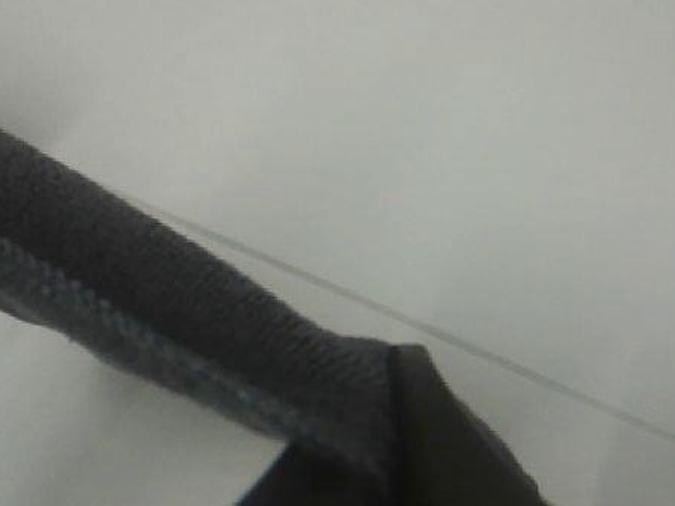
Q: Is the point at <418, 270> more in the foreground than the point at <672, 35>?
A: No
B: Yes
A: B
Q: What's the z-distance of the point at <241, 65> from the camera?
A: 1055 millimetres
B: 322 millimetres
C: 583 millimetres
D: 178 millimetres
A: C
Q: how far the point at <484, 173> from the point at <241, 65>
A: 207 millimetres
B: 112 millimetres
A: A
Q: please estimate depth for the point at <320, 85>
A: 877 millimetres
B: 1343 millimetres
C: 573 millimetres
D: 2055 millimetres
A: C
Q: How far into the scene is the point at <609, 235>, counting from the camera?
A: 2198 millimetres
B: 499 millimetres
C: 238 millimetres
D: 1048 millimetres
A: B
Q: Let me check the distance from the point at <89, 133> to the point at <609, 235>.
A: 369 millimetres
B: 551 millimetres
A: A
